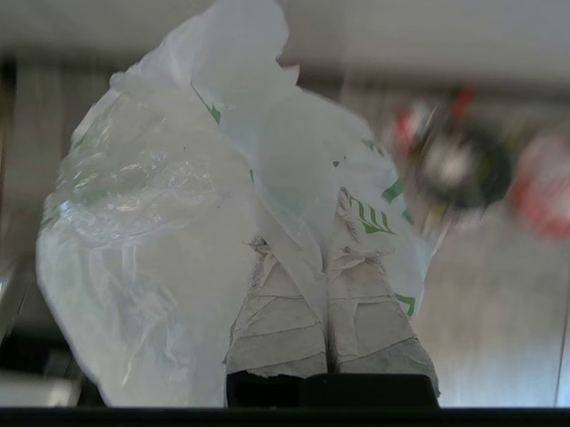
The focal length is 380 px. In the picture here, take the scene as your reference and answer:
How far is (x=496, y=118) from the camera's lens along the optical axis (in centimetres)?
75.3

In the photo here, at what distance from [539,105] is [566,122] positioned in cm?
5.9

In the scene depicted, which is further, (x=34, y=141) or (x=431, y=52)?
(x=34, y=141)

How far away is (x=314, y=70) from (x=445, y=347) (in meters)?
0.600

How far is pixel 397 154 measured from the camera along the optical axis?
76.3 centimetres

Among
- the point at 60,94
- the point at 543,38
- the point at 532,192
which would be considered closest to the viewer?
the point at 543,38

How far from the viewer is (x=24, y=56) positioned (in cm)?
79.2

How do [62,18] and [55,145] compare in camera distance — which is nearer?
[62,18]

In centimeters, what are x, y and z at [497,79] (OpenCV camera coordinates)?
(38.1, -24.1, 69.4)

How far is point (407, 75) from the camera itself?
2.348 feet

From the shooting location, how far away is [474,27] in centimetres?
51.0

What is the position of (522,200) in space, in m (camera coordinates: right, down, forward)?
(0.429, -0.024, 0.702)

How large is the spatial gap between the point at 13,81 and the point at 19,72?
2.4 centimetres

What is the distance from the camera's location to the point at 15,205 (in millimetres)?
838

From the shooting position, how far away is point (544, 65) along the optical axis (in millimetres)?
610

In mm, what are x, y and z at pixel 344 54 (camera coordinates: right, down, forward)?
(98, -268, 650)

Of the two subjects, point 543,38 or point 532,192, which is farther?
point 532,192

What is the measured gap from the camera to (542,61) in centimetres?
60.0

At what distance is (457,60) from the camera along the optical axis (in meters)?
0.621

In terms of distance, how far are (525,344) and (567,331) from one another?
0.082 meters

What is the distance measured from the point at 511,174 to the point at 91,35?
77.4cm

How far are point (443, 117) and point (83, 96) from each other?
0.755m

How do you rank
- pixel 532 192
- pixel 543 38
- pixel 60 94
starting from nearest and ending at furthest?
pixel 543 38, pixel 532 192, pixel 60 94
